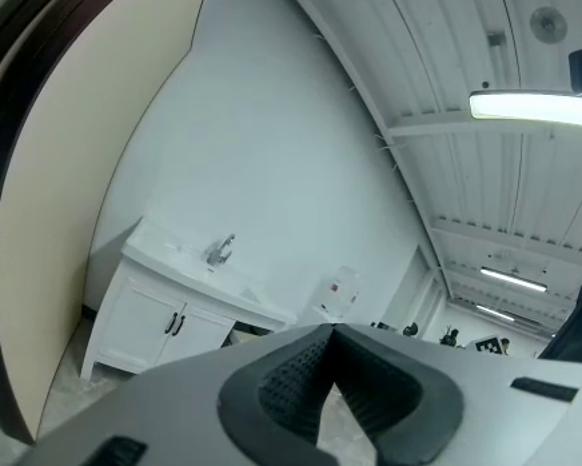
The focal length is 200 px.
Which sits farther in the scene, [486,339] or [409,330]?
[409,330]

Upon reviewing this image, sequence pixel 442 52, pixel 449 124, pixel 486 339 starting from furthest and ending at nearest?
pixel 449 124 > pixel 442 52 > pixel 486 339

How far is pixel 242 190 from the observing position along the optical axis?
4.787 feet

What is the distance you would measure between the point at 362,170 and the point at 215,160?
148.3 centimetres

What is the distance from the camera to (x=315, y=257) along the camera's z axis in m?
1.953

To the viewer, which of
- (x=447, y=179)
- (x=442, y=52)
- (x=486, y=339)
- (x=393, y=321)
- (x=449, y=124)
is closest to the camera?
(x=486, y=339)

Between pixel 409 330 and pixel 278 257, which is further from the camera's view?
pixel 409 330

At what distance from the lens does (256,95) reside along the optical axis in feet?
4.370

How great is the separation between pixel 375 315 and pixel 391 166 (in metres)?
2.251

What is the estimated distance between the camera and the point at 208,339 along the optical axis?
104.0 centimetres

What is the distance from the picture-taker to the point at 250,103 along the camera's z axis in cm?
132.7

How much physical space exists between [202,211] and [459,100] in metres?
2.261

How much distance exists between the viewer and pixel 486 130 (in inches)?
41.39

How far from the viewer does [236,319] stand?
110.7 centimetres

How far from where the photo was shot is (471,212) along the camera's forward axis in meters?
2.181

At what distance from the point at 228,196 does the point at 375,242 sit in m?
1.861

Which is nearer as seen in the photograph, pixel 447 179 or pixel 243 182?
pixel 243 182

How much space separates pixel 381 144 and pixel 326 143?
0.863m

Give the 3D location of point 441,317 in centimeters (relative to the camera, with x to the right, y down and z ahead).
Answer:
(390.4, 232.0, 425.7)

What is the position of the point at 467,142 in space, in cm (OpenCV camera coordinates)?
(172.4, -92.7, 143.9)

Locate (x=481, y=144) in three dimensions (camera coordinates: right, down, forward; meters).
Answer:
(1.808, -0.878, 1.339)

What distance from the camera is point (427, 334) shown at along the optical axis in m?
4.165

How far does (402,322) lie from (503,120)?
4.240m
